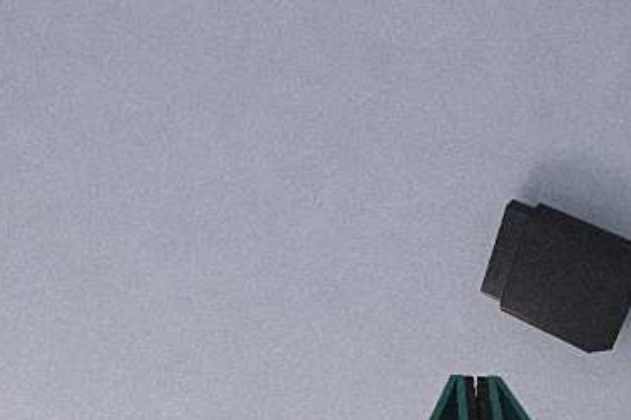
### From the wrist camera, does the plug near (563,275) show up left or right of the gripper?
right

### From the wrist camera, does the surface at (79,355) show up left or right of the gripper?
left

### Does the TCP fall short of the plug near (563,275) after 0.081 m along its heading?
No.

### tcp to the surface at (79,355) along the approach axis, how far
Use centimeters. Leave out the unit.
18.4

